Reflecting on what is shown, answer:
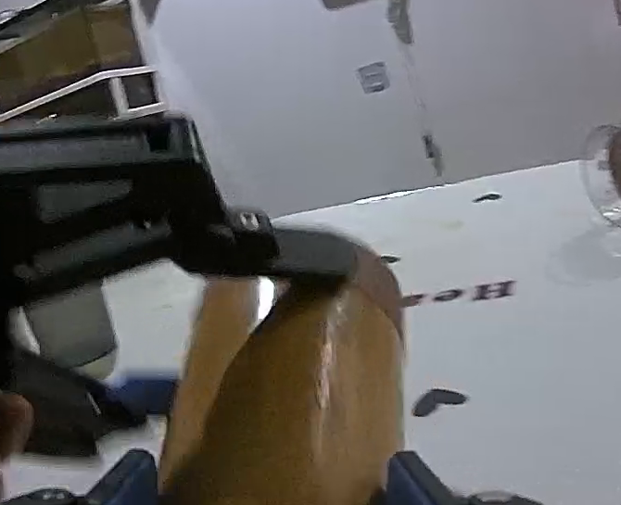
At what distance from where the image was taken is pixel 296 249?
0.568ft

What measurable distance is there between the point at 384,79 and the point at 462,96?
0.512 feet

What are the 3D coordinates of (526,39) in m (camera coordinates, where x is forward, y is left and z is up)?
(1.210, -0.406, 0.402)

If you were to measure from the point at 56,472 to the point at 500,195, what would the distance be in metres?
0.475

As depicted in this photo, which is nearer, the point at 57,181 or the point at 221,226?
the point at 57,181

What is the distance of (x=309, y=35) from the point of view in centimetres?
134.1

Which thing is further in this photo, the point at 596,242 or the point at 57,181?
the point at 596,242

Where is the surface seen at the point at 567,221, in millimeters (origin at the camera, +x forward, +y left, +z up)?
(503, -196, 25)

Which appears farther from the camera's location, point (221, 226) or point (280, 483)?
point (221, 226)

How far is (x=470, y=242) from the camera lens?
1.721 feet

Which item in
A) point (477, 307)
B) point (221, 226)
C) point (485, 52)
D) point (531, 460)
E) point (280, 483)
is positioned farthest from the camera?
point (485, 52)

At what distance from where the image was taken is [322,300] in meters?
0.158

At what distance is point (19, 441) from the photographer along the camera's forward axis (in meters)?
0.167

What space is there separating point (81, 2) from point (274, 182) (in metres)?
0.558

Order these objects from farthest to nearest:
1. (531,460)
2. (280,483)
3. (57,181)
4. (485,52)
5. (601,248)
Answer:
(485,52) > (601,248) > (531,460) > (57,181) > (280,483)

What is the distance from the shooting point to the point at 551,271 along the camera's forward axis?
1.362ft

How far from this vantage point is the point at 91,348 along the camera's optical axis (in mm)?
488

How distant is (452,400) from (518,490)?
7.7 centimetres

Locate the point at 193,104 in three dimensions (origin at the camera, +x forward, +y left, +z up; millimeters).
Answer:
(1462, 251, 323)

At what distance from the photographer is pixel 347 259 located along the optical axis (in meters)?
0.174

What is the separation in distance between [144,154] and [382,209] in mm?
578

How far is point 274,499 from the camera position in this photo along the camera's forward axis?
0.113 meters

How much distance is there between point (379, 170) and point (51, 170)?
1.266 meters
